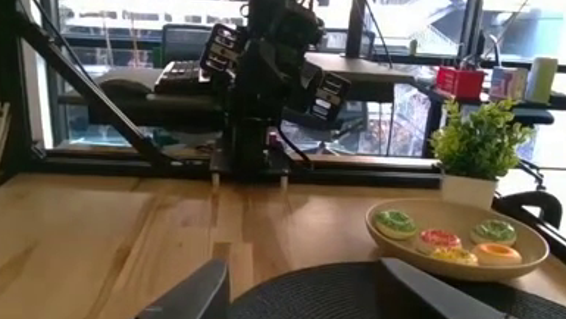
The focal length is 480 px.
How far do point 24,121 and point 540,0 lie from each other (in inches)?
141.03

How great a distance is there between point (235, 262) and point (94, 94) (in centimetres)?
37.4

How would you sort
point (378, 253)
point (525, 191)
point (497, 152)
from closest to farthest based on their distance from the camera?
point (378, 253) < point (497, 152) < point (525, 191)

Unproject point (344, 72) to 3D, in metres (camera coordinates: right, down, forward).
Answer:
(0.140, -0.197, 1.123)

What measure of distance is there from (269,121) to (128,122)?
216 millimetres

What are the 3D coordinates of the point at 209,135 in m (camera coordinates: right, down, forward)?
(-0.165, -0.051, 1.070)

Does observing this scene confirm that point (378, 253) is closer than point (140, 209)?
Yes

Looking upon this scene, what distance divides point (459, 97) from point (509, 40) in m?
1.423

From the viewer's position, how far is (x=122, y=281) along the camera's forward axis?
17.71 inches

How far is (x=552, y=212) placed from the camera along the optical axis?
0.661 m

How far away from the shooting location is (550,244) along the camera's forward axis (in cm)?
58.2

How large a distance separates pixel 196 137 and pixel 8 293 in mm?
678

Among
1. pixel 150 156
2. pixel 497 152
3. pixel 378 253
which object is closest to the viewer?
pixel 378 253

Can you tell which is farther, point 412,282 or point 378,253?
point 378,253

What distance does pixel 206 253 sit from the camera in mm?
516

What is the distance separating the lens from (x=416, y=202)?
2.060 ft

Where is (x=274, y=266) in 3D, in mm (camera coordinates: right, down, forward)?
(-10, 114, 501)

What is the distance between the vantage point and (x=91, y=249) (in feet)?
1.666

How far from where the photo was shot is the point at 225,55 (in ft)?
1.904

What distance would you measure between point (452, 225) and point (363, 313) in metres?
0.231

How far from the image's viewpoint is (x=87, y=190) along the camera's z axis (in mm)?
681

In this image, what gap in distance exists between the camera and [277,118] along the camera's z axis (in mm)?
739

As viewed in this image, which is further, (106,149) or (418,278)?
(106,149)
